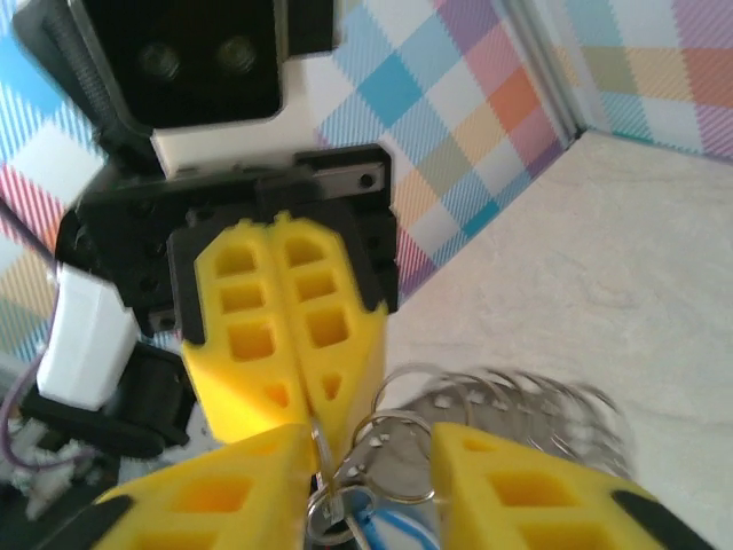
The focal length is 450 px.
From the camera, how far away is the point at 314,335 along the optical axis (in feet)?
0.369

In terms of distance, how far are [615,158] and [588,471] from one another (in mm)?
815

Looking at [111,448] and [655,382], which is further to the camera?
[655,382]

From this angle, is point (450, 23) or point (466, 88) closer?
point (450, 23)

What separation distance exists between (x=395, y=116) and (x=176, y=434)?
58.3 cm

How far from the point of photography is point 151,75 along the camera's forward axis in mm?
106

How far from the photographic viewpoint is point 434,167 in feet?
2.704

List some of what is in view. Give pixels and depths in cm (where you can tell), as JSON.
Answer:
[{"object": "key", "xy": [323, 450], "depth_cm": 9.5}, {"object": "keyring", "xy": [504, 395]}]

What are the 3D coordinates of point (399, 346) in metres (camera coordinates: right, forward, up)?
(0.067, 0.797, -0.124)

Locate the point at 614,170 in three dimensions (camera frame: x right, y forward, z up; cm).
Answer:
(41.7, 73.5, 17.5)

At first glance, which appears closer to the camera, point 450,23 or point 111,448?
point 111,448

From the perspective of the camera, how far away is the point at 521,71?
0.797 m

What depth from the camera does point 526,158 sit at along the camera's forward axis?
88.8cm

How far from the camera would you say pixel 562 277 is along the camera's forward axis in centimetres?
67.1

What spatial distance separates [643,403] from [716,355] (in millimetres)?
92

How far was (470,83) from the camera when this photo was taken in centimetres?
77.4

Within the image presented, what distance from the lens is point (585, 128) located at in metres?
0.855

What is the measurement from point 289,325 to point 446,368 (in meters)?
0.629
